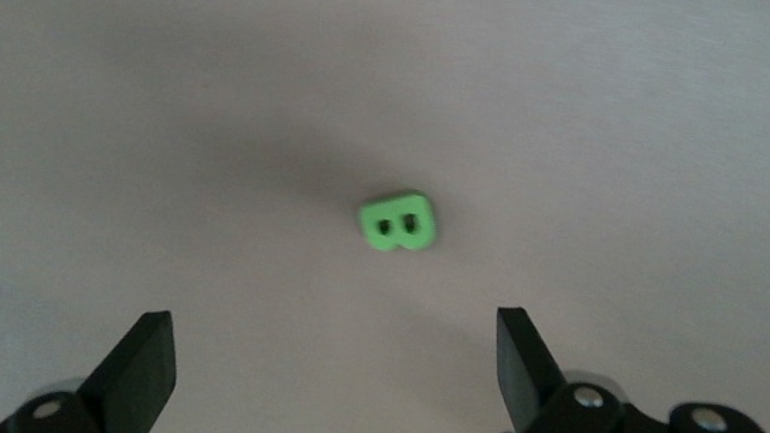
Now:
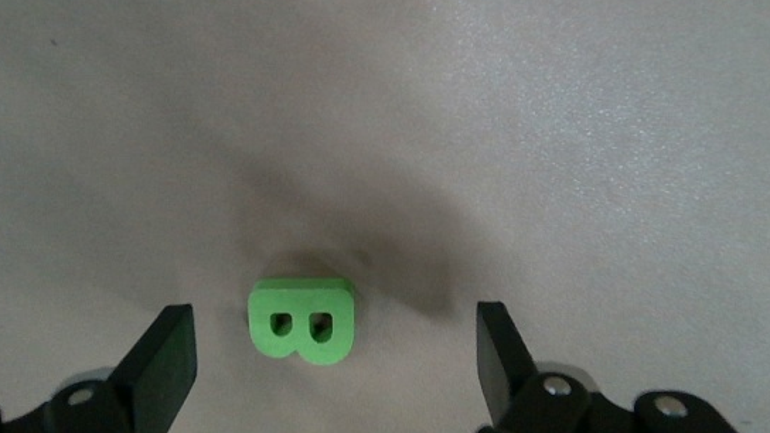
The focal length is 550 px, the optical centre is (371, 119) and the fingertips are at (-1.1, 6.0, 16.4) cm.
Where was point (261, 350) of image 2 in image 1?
[372, 246]
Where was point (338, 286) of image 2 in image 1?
[417, 195]
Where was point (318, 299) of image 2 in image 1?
[404, 206]
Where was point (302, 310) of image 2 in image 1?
[395, 215]
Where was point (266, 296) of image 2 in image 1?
[370, 209]
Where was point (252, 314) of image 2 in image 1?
[364, 224]
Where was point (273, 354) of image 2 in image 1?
[381, 248]
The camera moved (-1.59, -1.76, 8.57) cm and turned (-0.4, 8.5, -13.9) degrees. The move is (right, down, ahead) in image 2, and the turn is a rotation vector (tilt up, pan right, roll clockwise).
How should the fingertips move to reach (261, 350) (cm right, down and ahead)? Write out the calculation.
Match in image 1: (372, 246)
Lens distortion: small
Without the rotation = (372, 246) rotated by (0.4, -8.5, 13.9) degrees = (260, 230)
Disparity in y = 230 - 350 = -120 px
Pixels from centre = 230 - 119 = 111 px
Depth = (focal length * move down - pixels from centre * move ahead) / disparity = (550 * (-1.76) - 111 * 8.57) / (-120) = (-968 - 951.27) / (-120) = -1919.27 / (-120) = 16.0 cm
Right of the camera = (x - centre x) * depth / focal length = (261 - 371) * 16.0 / 550 = -3.2 cm
Down from the camera = (y - centre y) * depth / focal length = (350 - 119) * 16.0 / 550 = 6.7 cm
Offset = (right, down, depth) - fingertips = (-3.2, 6.7, 16.0) - (-1.1, 6.0, 16.4) = (-2.1, 0.7, -0.4) cm
If I closed now, would that point be between the fingertips? maybe
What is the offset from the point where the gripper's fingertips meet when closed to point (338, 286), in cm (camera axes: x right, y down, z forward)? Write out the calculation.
Match in image 1: (417, 195)
Lens distortion: small
Without the rotation = (417, 195) rotated by (0.4, -8.5, 13.9) degrees = (317, 190)
Disparity in y = 190 - 286 = -96 px
Pixels from centre = 190 - 119 = 71 px
Depth = (focal length * move down - pixels from centre * move ahead) / disparity = (550 * (-1.76) - 71 * 8.57) / (-96) = (-968 - 608.47) / (-96) = -1576.47 / (-96) = 16.4 cm
Right of the camera = (x - centre x) * depth / focal length = (338 - 371) * 16.4 / 550 = -1.0 cm
Down from the camera = (y - centre y) * depth / focal length = (286 - 119) * 16.4 / 550 = 5.0 cm
Offset = (right, down, depth) - fingertips = (-1.0, 5.0, 16.4) - (-1.1, 6.0, 16.4) = (0.1, -1.0, 0.0) cm
If I closed now, would that point be between the fingertips? yes
